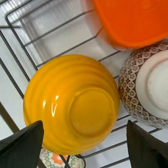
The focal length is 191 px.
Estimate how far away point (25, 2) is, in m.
0.243
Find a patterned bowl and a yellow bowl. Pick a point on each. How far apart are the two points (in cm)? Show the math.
Patterned bowl: pixel (166, 84), depth ~ 19.1 cm
Yellow bowl: pixel (73, 110), depth ~ 19.0 cm
Gap in the image plane ~ 9.8 cm
Depth gap = 19.1 - 19.0 = 0.1 cm
Distance = sqrt(gap in the image plane**2 + depth gap**2) = sqrt(9.8**2 + 0.1**2) = 9.8 cm
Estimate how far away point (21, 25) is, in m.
0.256
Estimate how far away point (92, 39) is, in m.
0.259
